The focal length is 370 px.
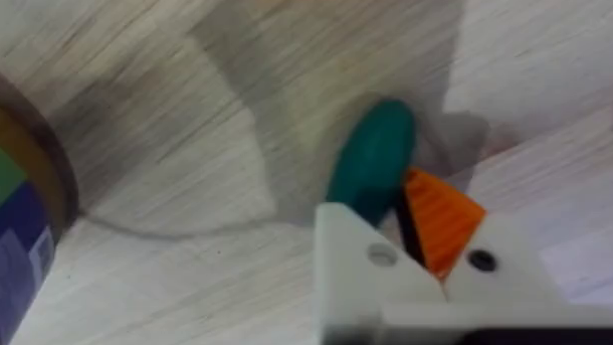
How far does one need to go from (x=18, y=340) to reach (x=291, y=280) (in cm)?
20.5

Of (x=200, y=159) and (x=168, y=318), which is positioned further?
(x=168, y=318)

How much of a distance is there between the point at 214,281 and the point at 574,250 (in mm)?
226

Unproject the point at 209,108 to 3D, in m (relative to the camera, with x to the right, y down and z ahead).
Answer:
(-0.047, -0.031, 0.179)

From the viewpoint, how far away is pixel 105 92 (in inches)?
6.84

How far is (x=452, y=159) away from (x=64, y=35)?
196 mm

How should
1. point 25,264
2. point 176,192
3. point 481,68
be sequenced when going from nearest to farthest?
point 25,264 < point 481,68 < point 176,192

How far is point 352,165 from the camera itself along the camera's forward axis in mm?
190

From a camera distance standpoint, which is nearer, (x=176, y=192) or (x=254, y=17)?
(x=254, y=17)

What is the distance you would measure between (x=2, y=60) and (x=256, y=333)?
0.697 ft

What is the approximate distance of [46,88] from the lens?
172 millimetres

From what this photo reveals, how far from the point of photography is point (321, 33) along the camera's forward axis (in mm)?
164

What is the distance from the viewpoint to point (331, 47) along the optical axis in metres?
0.17

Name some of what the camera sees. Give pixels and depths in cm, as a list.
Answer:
- bucket (18, 194): 15.5 cm
- vegetable (372, 161): 18.7 cm

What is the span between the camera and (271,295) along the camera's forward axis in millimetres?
238

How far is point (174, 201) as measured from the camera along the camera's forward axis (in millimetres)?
203

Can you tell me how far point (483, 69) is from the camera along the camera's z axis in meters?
0.17

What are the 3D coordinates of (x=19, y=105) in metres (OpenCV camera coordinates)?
(-0.139, -0.032, 0.175)
